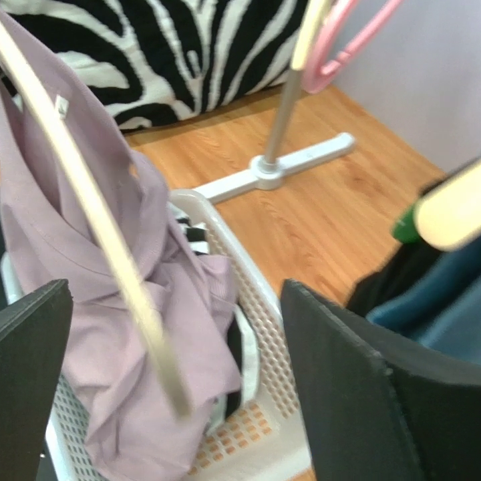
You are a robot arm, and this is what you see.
> what's the side-to-side gap from the fingers to the white perforated plastic basket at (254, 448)
8.7 centimeters right
